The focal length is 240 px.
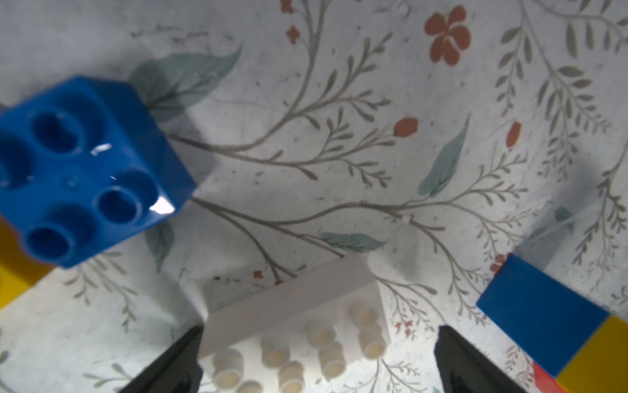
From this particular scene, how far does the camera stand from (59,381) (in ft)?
0.289

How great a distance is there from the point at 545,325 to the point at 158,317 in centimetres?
15.8

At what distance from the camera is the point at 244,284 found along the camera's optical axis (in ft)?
0.301

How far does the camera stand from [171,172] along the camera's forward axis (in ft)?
0.213

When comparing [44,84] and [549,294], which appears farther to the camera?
[549,294]

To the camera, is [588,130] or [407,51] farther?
[588,130]

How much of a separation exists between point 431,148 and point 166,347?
0.125 metres

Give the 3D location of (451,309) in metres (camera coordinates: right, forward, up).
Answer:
(0.072, 0.121, -0.055)

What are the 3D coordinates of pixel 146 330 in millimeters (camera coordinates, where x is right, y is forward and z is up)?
(-63, 89, -47)

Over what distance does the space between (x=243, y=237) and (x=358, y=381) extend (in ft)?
0.327

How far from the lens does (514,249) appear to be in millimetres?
117

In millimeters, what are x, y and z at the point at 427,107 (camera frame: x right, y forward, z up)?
(40, 85, 29)

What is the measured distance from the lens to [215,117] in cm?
7.2

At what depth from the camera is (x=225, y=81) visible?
0.229 feet

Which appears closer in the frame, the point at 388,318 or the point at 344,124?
the point at 344,124

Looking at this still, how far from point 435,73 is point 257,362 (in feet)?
0.359

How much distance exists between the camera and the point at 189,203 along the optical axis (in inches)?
3.08

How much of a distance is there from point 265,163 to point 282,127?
0.48 inches

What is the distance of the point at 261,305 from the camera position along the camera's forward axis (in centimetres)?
8.7

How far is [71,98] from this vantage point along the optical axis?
4.8 centimetres
